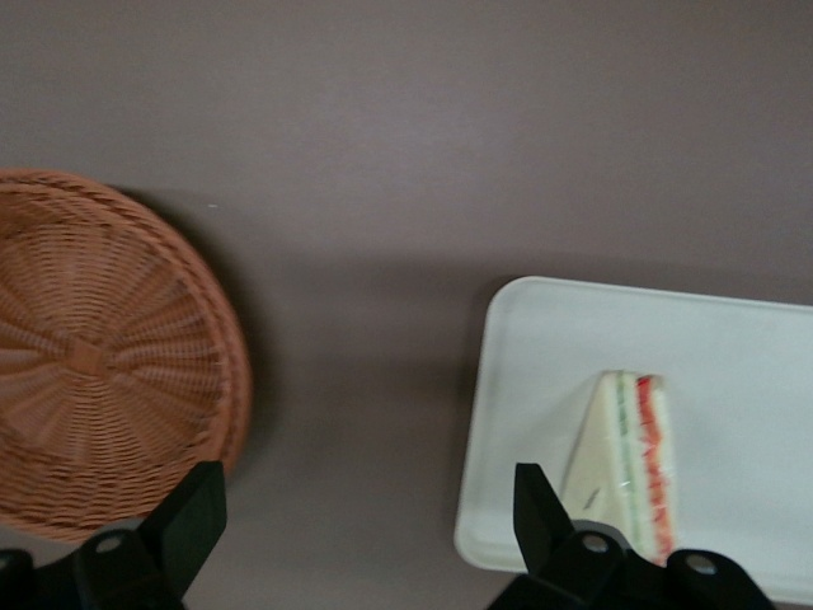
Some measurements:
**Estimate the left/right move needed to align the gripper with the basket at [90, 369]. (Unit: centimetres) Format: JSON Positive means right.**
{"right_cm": -25.1}

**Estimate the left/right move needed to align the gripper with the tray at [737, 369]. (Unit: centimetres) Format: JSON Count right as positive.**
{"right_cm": 27.9}

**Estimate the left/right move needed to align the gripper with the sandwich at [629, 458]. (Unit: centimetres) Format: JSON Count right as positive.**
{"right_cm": 17.4}

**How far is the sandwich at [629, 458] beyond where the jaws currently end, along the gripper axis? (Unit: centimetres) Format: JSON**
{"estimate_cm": 18.3}

